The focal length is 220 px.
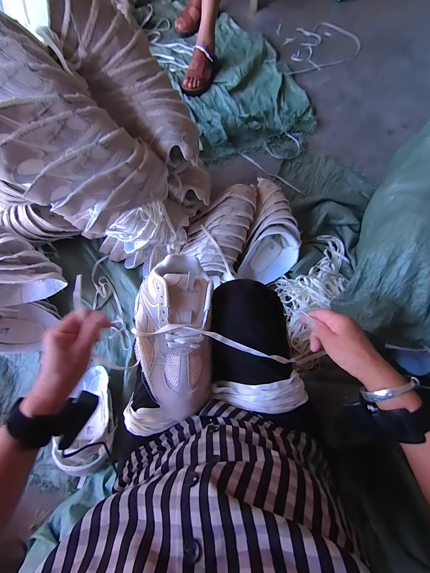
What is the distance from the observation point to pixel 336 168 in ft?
3.019

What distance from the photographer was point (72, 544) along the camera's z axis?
190 mm

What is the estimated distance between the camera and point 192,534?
0.575 ft

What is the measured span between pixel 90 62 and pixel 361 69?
4.329 ft

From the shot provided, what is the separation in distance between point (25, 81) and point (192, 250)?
19.00 inches

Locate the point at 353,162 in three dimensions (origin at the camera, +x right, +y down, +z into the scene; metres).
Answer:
(0.581, -0.520, 0.920)

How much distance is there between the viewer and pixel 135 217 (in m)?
0.587

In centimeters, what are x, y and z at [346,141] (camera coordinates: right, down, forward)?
(57.3, -63.1, 95.2)

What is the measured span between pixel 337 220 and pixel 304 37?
1082 mm

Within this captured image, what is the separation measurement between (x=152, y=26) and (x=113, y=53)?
115.4cm

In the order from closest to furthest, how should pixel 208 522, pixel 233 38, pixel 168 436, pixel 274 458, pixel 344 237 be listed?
pixel 208 522 < pixel 274 458 < pixel 168 436 < pixel 344 237 < pixel 233 38

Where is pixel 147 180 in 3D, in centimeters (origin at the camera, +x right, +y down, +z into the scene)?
(-14.6, -22.9, 47.3)

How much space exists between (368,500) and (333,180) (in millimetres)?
1038

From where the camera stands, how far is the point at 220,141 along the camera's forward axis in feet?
3.090

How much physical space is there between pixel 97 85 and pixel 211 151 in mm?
579

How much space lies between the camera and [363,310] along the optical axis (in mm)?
504

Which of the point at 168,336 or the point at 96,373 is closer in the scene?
the point at 168,336

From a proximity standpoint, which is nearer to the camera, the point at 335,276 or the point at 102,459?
the point at 102,459

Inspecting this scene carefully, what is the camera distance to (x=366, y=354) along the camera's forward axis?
0.283 meters

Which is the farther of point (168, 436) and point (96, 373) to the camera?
point (96, 373)

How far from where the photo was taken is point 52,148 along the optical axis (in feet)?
1.261

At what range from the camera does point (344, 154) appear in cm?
93.1

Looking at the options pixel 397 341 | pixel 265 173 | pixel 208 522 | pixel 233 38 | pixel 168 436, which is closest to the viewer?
pixel 208 522
